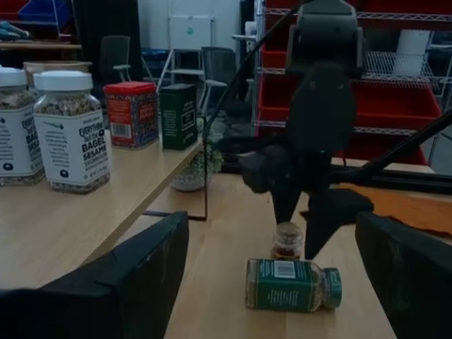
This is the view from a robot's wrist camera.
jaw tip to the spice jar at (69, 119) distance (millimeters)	226
